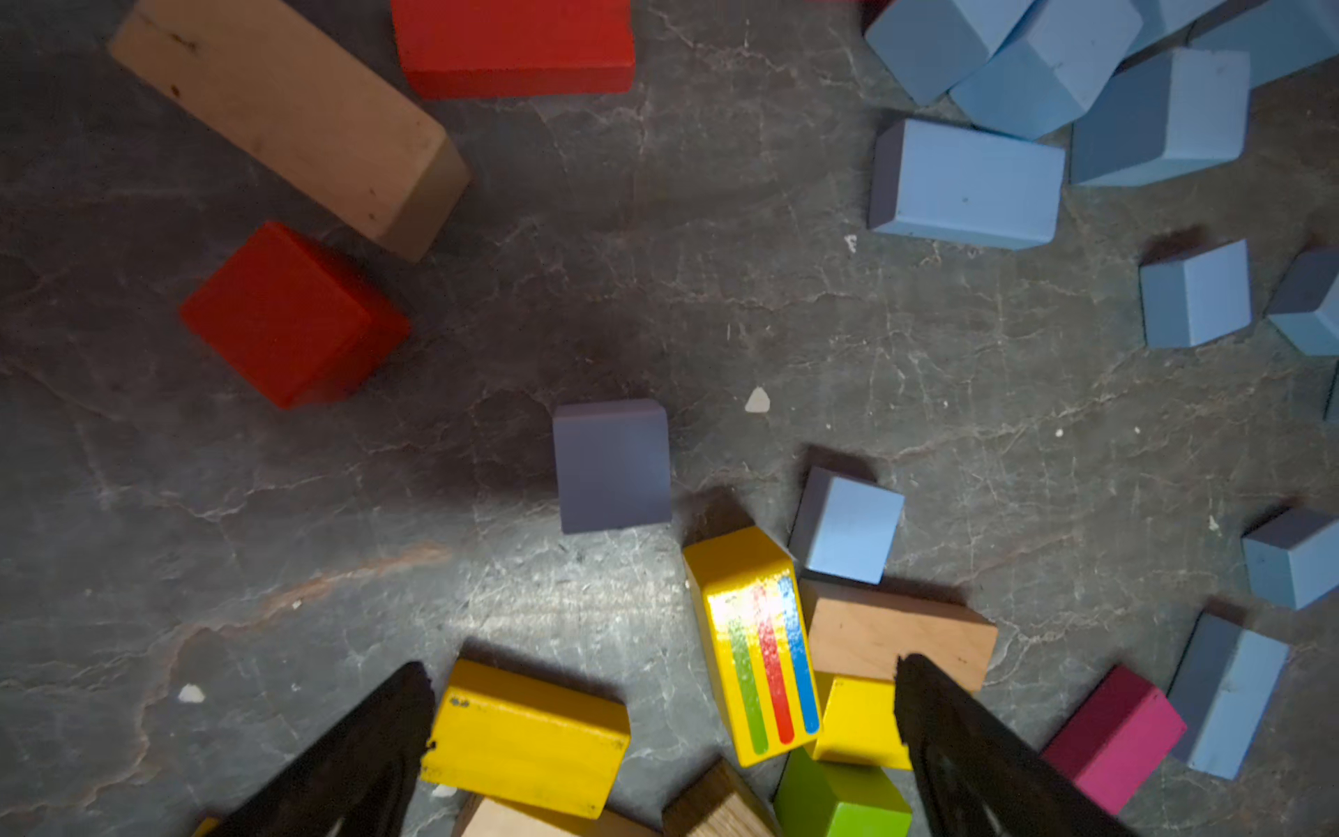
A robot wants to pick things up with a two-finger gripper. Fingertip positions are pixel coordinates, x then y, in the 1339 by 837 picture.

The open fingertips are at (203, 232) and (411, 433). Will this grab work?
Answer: Yes

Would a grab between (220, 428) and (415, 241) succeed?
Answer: No

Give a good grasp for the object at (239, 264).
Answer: [[239, 239], [406, 404]]

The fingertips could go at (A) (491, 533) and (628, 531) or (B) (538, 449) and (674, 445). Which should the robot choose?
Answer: B

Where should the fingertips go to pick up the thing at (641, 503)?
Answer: [[524, 459], [688, 448]]

